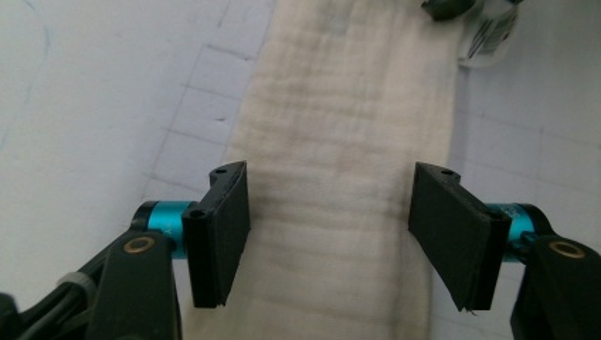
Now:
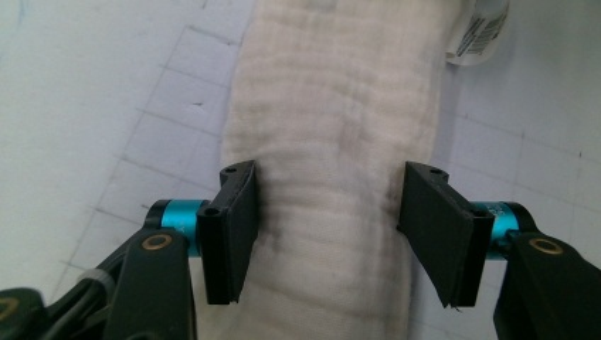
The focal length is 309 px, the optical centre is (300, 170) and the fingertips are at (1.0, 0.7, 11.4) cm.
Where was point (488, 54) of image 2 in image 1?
[500, 55]
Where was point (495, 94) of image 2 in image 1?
[509, 92]
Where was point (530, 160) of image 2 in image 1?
[551, 155]
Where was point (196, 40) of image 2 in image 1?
[214, 57]
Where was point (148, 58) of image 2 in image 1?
[169, 79]
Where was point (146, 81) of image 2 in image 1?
[170, 101]
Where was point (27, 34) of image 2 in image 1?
[54, 63]
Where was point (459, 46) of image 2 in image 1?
[470, 47]
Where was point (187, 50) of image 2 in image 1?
[206, 68]
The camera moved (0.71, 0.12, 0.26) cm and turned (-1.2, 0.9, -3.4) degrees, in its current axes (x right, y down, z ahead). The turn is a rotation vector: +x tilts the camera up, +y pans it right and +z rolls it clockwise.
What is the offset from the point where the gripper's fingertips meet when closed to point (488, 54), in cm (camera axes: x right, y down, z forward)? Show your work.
Same point in image 1: (500, 55)
Lens distortion: small
Without the rotation = (500, 55) rotated by (1.2, -0.9, 3.4) degrees = (501, 61)
Shift in x = 501 - 488 = 13 px
Pixels from centre = 501 - 300 = 201 px
Depth = (focal length * move right - pixels from centre * move ahead) / shift = (309 * 0.71 - 201 * 0.26) / 13 = (219.39 - 52.26) / 13 = 167.13 / 13 = 12.9 cm
Right of the camera = (x - centre x) * depth / focal length = (488 - 300) * 12.9 / 309 = 7.8 cm
Down from the camera = (y - centre y) * depth / focal length = (54 - 170) * 12.9 / 309 = -4.8 cm
Offset = (right, down, depth) - fingertips = (7.8, -4.8, 12.9) - (1.0, 0.7, 11.4) = (6.8, -5.5, 1.5) cm
Is that point where the fingertips would close? no
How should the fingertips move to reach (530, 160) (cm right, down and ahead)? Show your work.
Same point in image 1: (551, 155)
Lens distortion: small
Without the rotation = (551, 155) rotated by (1.2, -0.9, 3.4) degrees = (544, 163)
Shift in x = 544 - 530 = 14 px
Pixels from centre = 544 - 300 = 244 px
Depth = (focal length * move right - pixels from centre * move ahead) / shift = (309 * 0.71 - 244 * 0.26) / 14 = (219.39 - 63.44) / 14 = 155.95 / 14 = 11.1 cm
Right of the camera: about 8.4 cm
Down from the camera: about -0.3 cm
Offset = (right, down, depth) - fingertips = (8.4, -0.3, 11.1) - (1.0, 0.7, 11.4) = (7.4, -1.0, -0.3) cm
Is that point where the fingertips would close? no
